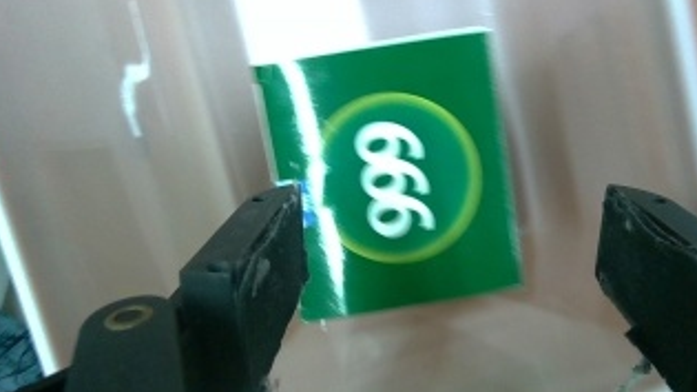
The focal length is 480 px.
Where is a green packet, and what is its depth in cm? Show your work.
Pixel: (383, 131)
Opposite edges: (370, 47), (412, 302)
Apparent size = √((412 − 370)² + (302 − 47)²) = 258 px
Physical size ≈ 8.4 cm
Distance = focal length × physical size / apparent size = 480 × 8.4 / 258 = 15.6 cm
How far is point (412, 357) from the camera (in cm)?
24.3
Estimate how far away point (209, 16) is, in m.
0.22
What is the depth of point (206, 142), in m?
0.23
